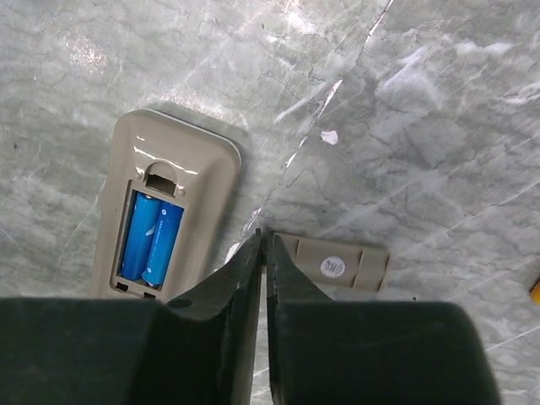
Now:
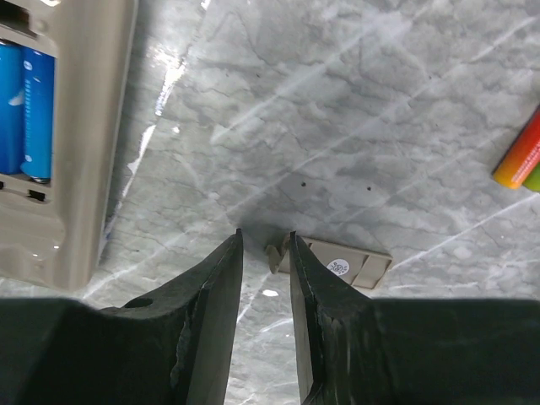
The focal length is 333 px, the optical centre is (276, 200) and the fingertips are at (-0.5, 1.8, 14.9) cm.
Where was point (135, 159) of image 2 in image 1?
[220, 266]
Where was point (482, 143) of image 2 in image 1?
[516, 266]
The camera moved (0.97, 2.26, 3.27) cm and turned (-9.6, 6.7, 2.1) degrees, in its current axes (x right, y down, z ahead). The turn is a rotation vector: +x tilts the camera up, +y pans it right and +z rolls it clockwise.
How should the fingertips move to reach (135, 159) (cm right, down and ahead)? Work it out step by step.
In image 1: (220, 266)
Lens distortion: small
Corrected for the turn = (220, 266) rotated by (9.6, -6.7, -2.1) degrees = (182, 213)
Disparity in y = 213 - 159 = 54 px
Pixels from centre = 213 - 200 = 13 px
Depth = (focal length * move down - pixels from centre * move ahead) / disparity = (333 * 2.26 - 13 * 3.27) / 54 = (752.58 - 42.51) / 54 = 710.07 / 54 = 13.1 cm
Right of the camera = (x - centre x) * depth / focal length = (135 - 276) * 13.1 / 333 = -5.5 cm
Down from the camera = (y - centre y) * depth / focal length = (159 - 200) * 13.1 / 333 = -1.6 cm
From the fingertips = (right, down, depth) - fingertips = (-5.5, -1.6, 13.1) - (-0.5, 1.8, 14.9) = (-5.0, -3.4, -1.8) cm
If I closed now, would that point be between the fingertips? no
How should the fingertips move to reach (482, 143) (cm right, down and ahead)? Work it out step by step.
In image 1: (516, 266)
Lens distortion: small
Corrected for the turn = (516, 266) rotated by (9.6, -6.7, -2.1) degrees = (459, 199)
Disparity in y = 199 - 143 = 56 px
Pixels from centre = 199 - 200 = -1 px
Depth = (focal length * move down - pixels from centre * move ahead) / disparity = (333 * 2.26 - (-1) * 3.27) / 56 = (752.58 - (-3.27)) / 56 = 755.85 / 56 = 13.5 cm
Right of the camera = (x - centre x) * depth / focal length = (482 - 276) * 13.5 / 333 = 8.4 cm
Down from the camera = (y - centre y) * depth / focal length = (143 - 200) * 13.5 / 333 = -2.3 cm
From the fingertips = (right, down, depth) - fingertips = (8.4, -2.3, 13.5) - (-0.5, 1.8, 14.9) = (8.9, -4.1, -1.4) cm
If I closed now, would that point be between the fingertips? no
